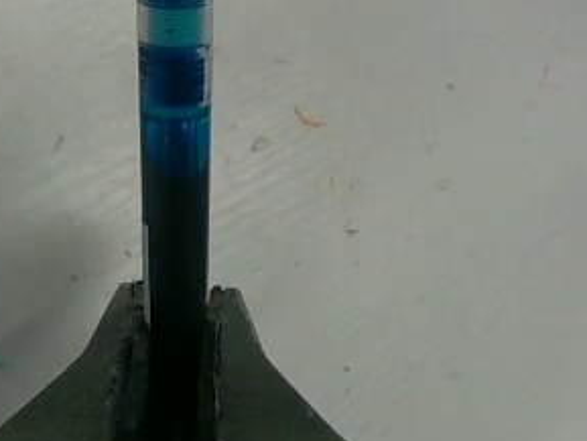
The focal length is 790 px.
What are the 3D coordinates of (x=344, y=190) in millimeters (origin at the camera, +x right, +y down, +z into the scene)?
(13, -8, 214)

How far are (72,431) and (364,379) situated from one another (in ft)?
0.484

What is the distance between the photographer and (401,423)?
23.1 cm

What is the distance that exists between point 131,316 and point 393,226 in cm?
11.3

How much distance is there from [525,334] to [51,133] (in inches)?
6.12

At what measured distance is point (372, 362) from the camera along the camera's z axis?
0.734 ft

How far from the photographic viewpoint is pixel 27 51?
171mm

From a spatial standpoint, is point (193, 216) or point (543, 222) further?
point (543, 222)

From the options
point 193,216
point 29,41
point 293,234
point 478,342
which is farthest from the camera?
point 478,342

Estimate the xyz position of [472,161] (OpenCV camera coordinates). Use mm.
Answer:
(52, -17, 233)

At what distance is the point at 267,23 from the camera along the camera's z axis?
0.198 meters

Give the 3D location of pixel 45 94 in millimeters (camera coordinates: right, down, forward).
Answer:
(-56, -28, 174)

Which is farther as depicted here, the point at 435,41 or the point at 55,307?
the point at 435,41

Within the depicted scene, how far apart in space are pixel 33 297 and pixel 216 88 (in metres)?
0.066

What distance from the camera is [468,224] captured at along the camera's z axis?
0.771 ft

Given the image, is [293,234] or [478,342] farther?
[478,342]

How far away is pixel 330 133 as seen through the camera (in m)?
0.210

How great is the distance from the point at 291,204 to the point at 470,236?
2.38 inches

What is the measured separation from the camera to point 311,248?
0.211m

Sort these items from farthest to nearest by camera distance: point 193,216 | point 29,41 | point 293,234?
point 293,234 > point 29,41 > point 193,216

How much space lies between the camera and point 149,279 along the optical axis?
11.0 centimetres

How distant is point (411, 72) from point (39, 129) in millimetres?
103

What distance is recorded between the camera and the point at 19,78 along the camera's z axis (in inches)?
6.72
